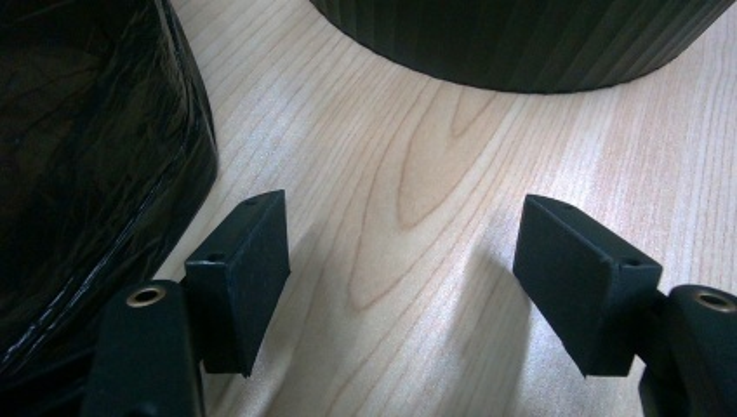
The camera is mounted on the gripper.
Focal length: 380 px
Measured from the camera, the point at (355,376) sits behind the bag at (86,157) by 2.2 cm.
The extra depth of the point at (313,47) over the bin at (522,44) is 2.9 cm.
Taking depth into account, the bin at (522,44) and the bag at (86,157) are 12.0 cm apart.
distance from the point at (185,289) to the point at (313,47) is roughly 11.2 cm
Relative to the camera, the point at (393,221) sits at a depth of 11.4 cm.
Of the point at (185,289) and the point at (435,216), the one nearer the lens is the point at (185,289).
